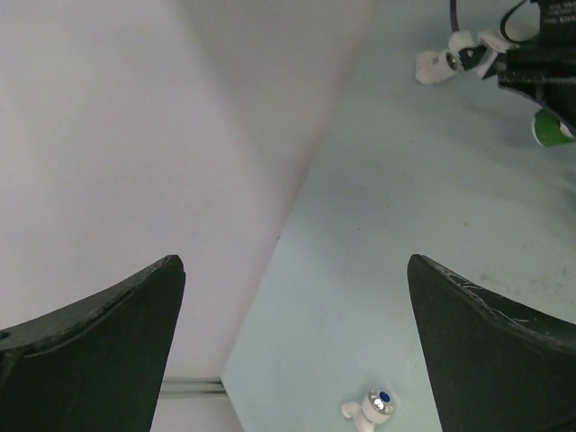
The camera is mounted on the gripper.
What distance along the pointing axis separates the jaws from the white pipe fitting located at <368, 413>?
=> The white pipe fitting located at <368, 413> is 38 millimetres ahead.
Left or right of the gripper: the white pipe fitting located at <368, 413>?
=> I'm going with right.
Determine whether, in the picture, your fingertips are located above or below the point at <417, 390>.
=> The fingertips appear above the point at <417, 390> in the picture.
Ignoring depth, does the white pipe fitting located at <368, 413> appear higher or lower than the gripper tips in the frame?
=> The white pipe fitting located at <368, 413> is lower in the frame.
